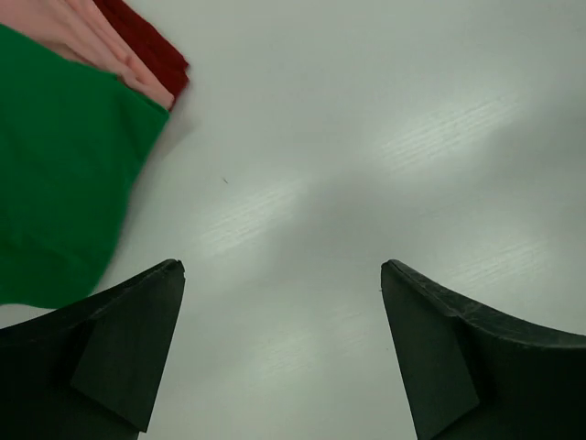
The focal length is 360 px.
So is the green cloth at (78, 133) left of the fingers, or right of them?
left

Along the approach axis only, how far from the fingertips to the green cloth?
0.165 m

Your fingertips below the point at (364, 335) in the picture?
no

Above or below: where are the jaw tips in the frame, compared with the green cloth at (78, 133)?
below

